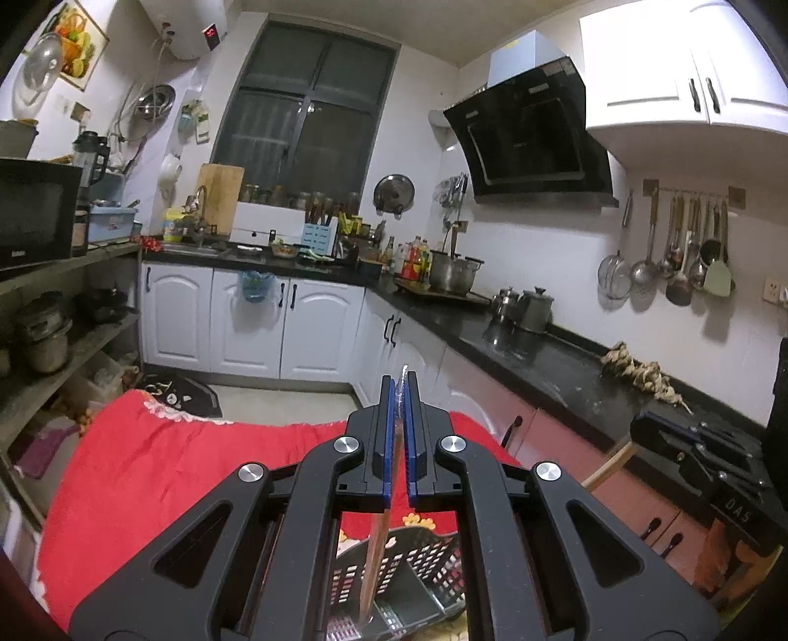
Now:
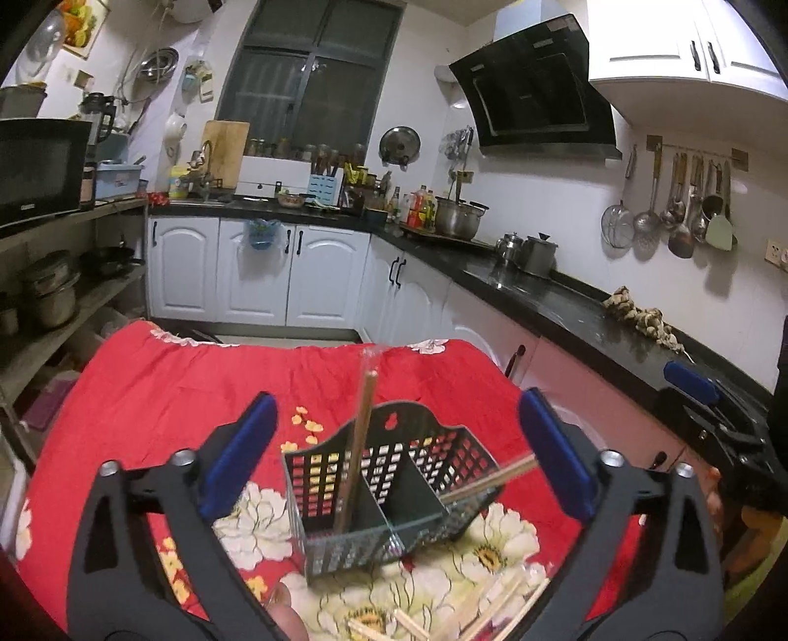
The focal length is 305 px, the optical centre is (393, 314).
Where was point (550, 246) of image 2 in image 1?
[546, 300]
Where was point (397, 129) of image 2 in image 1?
[391, 177]
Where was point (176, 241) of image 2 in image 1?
[169, 289]
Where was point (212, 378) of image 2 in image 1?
[208, 461]
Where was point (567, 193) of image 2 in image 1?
[562, 243]
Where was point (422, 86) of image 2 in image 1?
[416, 131]
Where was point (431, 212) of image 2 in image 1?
[426, 263]
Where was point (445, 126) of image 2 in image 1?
[440, 173]
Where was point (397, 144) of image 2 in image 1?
[392, 192]
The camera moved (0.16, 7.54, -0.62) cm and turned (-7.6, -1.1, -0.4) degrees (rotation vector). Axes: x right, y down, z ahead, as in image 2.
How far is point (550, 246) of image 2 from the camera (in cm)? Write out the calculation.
Match in image 1: (546, 300)
Lens distortion: too large to triangulate
Depth ≈ 108.5 cm
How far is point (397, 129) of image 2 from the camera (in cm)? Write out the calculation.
Match in image 1: (391, 177)
Lens distortion: too large to triangulate
Depth ≈ 187.0 cm
